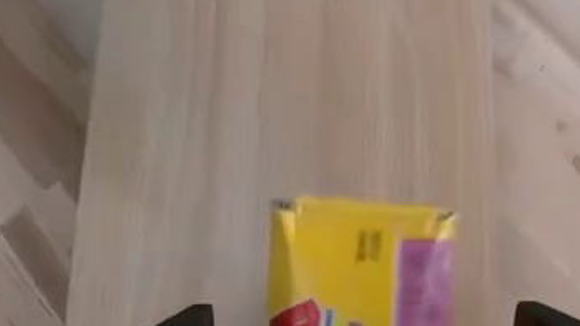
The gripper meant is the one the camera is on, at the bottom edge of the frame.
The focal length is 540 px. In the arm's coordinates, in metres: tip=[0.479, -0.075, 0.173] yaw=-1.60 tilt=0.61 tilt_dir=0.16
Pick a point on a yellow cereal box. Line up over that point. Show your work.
Yellow cereal box: at (363, 255)
Spot straight below the gripper: (373, 324)
Offset right in the image ≈ -0.001 m
Offset up in the image ≈ 0.013 m
Image right, in the arm's axes = (cos(yaw), sin(yaw)) = (cos(-1.60), sin(-1.60)) = (-0.029, -1.000)
Image up, in the arm's axes = (-sin(yaw), cos(yaw)) = (1.000, -0.029)
Move = offset right × image right + offset up × image up = -0.001 × (-0.029, -1.000) + 0.013 × (1.000, -0.029) = (0.013, 0.001) m
Goal = tip + move = (0.479, -0.075) + (0.013, 0.001) = (0.492, -0.074) m
Distance to move = √(0.013² + 0.001²) = 0.013 m
Lined up to begin with (within 0.02 m)? 0.013 < 0.02, so yes
